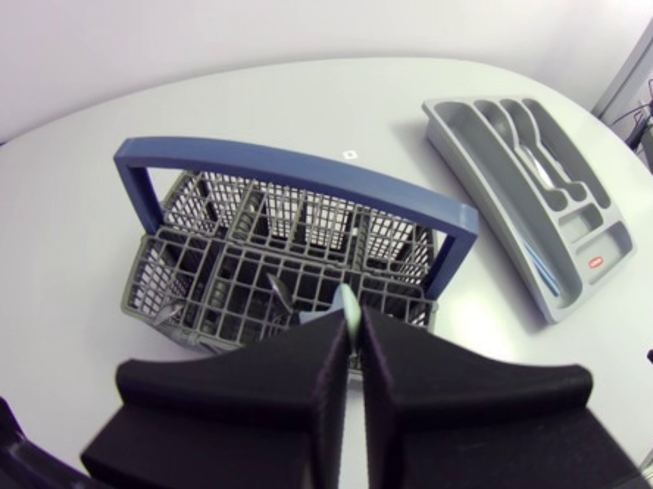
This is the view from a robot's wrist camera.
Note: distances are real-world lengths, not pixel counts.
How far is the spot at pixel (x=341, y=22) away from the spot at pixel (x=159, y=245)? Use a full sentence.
The direct distance between the spot at pixel (x=341, y=22) and the spot at pixel (x=159, y=245) works out to 53.0 centimeters.
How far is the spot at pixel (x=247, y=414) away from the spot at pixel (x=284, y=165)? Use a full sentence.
The direct distance between the spot at pixel (x=247, y=414) and the spot at pixel (x=284, y=165) works out to 12.6 centimeters.
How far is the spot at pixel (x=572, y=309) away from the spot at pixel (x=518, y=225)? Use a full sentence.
The direct distance between the spot at pixel (x=572, y=309) and the spot at pixel (x=518, y=225) works out to 14.6 centimeters.
